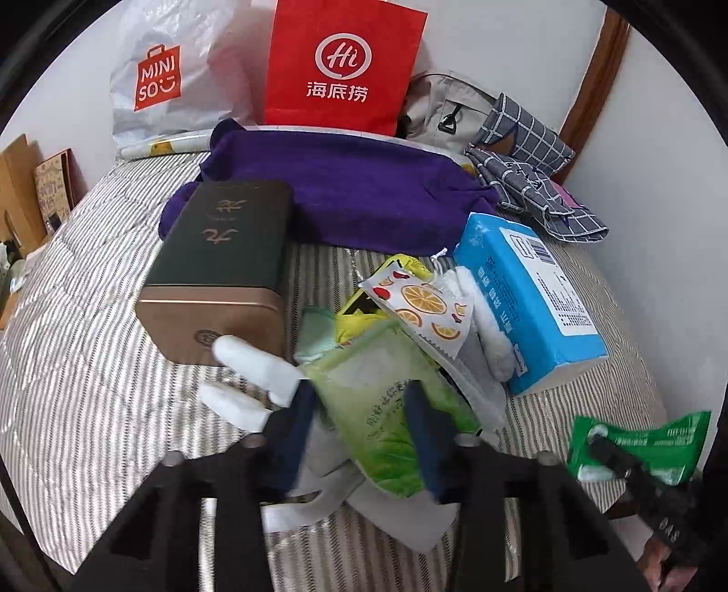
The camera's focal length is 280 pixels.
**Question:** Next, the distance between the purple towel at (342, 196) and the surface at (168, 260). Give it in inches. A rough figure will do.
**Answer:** 8 inches

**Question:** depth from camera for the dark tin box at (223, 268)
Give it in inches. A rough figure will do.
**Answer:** 5 inches

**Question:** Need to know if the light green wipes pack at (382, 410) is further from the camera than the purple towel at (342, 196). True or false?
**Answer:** false

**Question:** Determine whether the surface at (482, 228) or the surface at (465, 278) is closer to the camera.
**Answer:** the surface at (465, 278)

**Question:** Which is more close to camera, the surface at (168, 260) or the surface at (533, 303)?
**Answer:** the surface at (168, 260)

